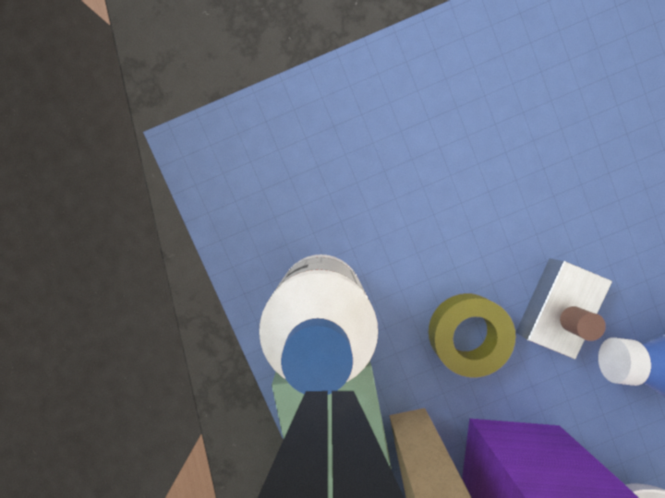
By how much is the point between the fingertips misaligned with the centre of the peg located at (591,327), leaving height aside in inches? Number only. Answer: 6.9
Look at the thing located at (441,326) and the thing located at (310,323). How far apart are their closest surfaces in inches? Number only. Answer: 2.1
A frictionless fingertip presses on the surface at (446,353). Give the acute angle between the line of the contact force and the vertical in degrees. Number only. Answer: 0
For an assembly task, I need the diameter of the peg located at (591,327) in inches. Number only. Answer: 0.7
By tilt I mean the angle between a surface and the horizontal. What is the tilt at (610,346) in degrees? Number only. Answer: 90
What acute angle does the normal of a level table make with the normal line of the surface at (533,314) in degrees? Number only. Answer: 90
